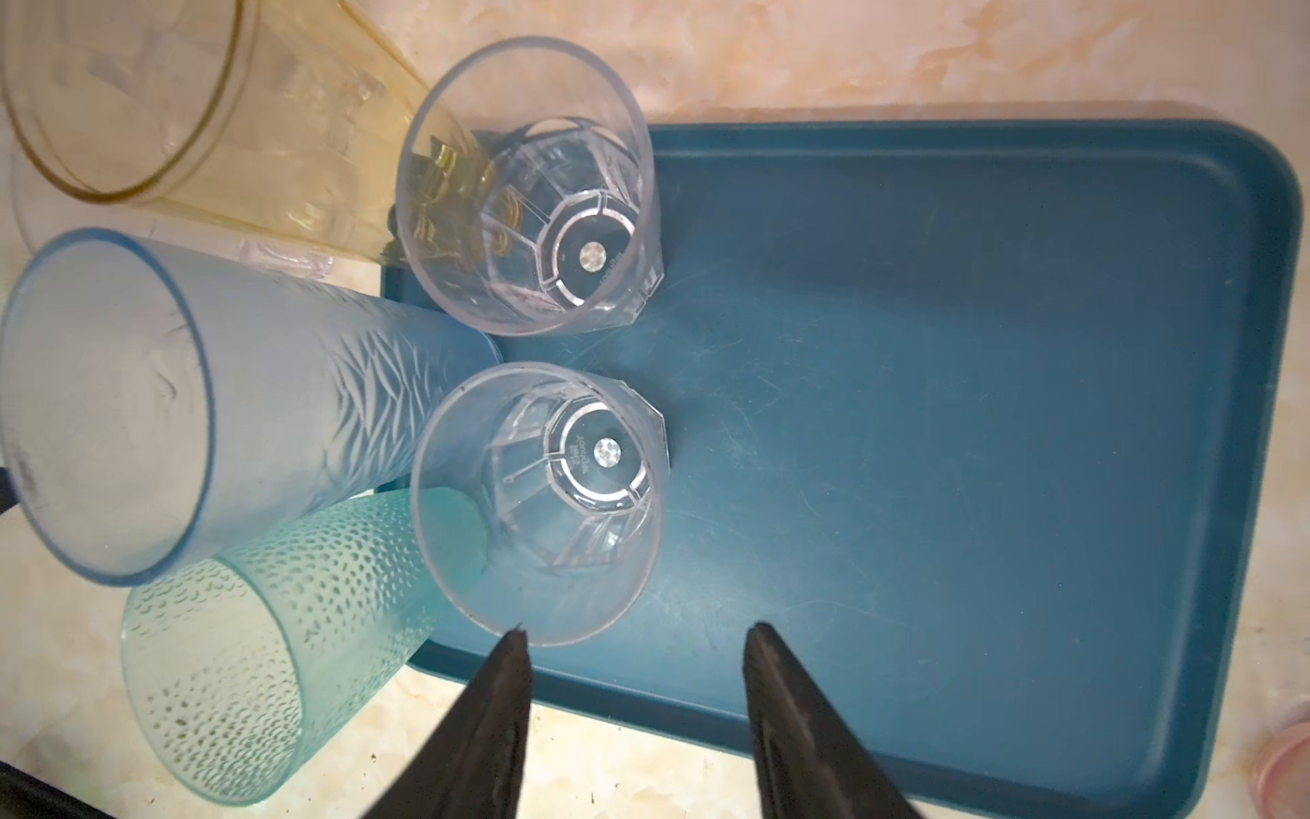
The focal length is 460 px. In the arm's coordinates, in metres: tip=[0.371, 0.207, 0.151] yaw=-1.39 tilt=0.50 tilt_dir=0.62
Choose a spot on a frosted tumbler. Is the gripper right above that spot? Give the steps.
Frosted tumbler: pixel (215, 394)
Going straight down, the gripper lands at: (693, 496)
Error right in the picture ~ -0.092 m
Error up in the picture ~ 0.049 m
Picture right, in the arm's axes = (cos(yaw), sin(yaw)) = (cos(-1.39), sin(-1.39)) = (0.180, -0.984)
Picture up, in the arm's axes = (-sin(yaw), cos(yaw)) = (0.984, 0.180)
Move = error right * picture right + error up * picture up = -0.092 * (0.180, -0.984) + 0.049 * (0.984, 0.180) = (0.032, 0.099) m
New position = tip + move = (0.371, 0.207) + (0.032, 0.099) = (0.403, 0.306) m
Length of the move = sqrt(0.032**2 + 0.099**2) = 0.104 m
Lined up (within 0.02 m)? 0.104 >= 0.02, so no
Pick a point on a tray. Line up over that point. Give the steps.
Tray: pixel (952, 345)
Going straight down, the gripper lands at: (693, 496)
Error right in the picture ~ 0.111 m
Error up in the picture ~ 0.065 m
Picture right, in the arm's axes = (cos(yaw), sin(yaw)) = (cos(-1.39), sin(-1.39)) = (0.180, -0.984)
Picture up, in the arm's axes = (-sin(yaw), cos(yaw)) = (0.984, 0.180)
Move = error right * picture right + error up * picture up = 0.111 * (0.180, -0.984) + 0.065 * (0.984, 0.180) = (0.084, -0.098) m
New position = tip + move = (0.371, 0.207) + (0.084, -0.098) = (0.455, 0.109) m
Length of the move = sqrt(0.084**2 + (-0.098)**2) = 0.129 m
Lined up before the move (within 0.02 m)? 0.129 >= 0.02, so no
